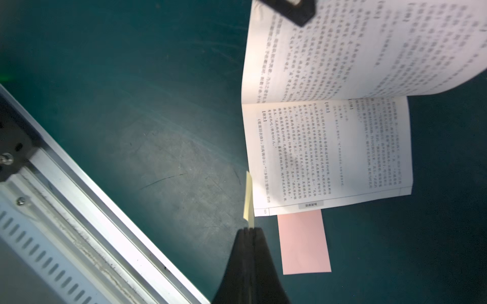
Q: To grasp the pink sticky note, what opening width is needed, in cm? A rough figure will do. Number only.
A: 6
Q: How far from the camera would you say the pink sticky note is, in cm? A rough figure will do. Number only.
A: 21
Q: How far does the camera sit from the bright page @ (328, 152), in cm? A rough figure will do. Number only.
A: 21
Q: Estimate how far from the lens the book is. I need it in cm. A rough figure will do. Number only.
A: 15
